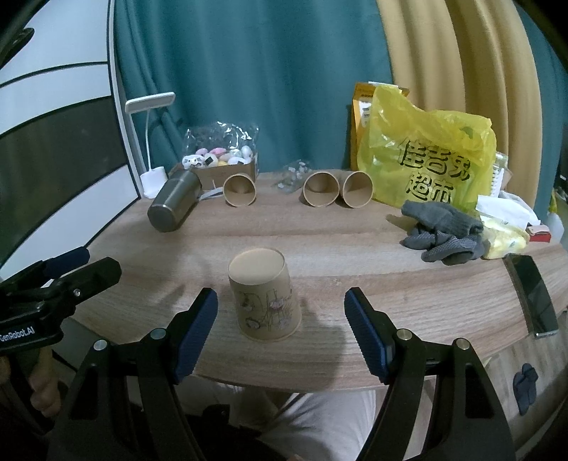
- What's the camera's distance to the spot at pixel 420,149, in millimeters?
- 353 millimeters
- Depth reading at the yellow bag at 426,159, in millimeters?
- 345 millimeters
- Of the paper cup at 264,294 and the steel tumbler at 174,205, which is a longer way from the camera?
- The steel tumbler
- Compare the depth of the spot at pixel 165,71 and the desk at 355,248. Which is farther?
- The spot at pixel 165,71
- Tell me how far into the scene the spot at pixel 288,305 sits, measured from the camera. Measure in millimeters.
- 194 millimeters
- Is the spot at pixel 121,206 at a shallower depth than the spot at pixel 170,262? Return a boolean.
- False
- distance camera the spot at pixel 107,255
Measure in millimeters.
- 360 millimeters
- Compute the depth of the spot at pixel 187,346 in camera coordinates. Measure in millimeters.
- 70 millimeters
